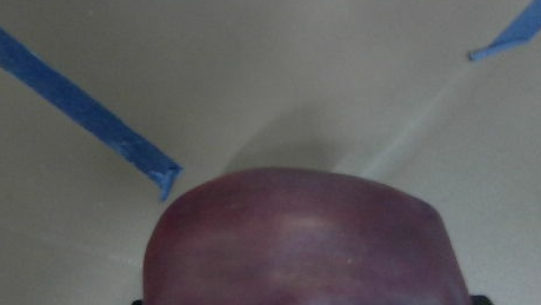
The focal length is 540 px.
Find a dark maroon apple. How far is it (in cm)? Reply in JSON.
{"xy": [299, 284], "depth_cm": 13.2}
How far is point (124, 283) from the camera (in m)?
0.200
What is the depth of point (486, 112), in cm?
19.7
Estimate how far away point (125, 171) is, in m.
0.189
